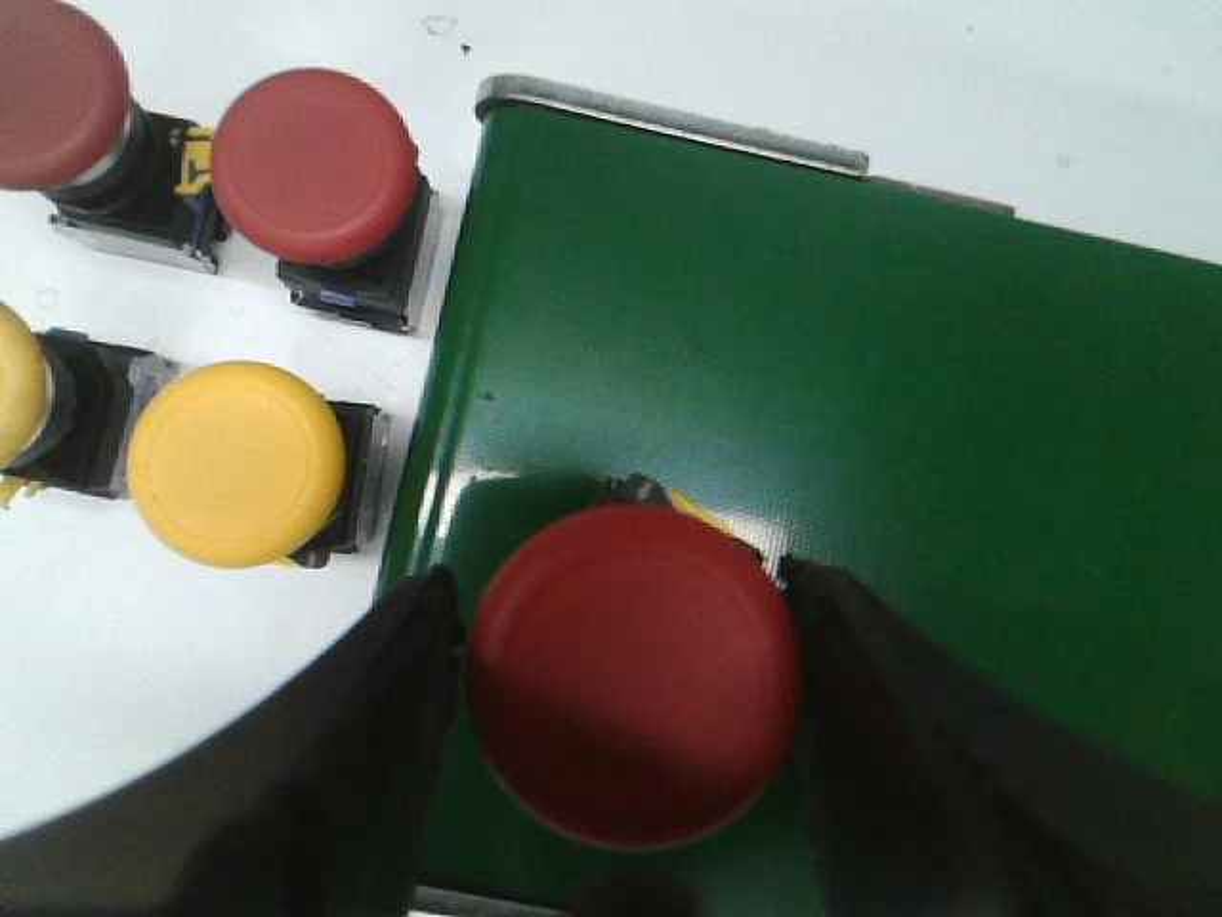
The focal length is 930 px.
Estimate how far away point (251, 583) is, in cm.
24.2
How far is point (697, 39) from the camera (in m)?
0.27
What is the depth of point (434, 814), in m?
0.17
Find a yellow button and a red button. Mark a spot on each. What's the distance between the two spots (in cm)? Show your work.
Yellow button: pixel (235, 459), depth ~ 17.2 cm
Red button: pixel (634, 677), depth ~ 10.7 cm
Difference in the image plane ~ 7.5 cm
Depth difference = 17.2 - 10.7 = 6.5 cm
Total distance = sqrt(difference in the image plane**2 + depth difference**2) = sqrt(7.5**2 + 6.5**2) = 9.9 cm
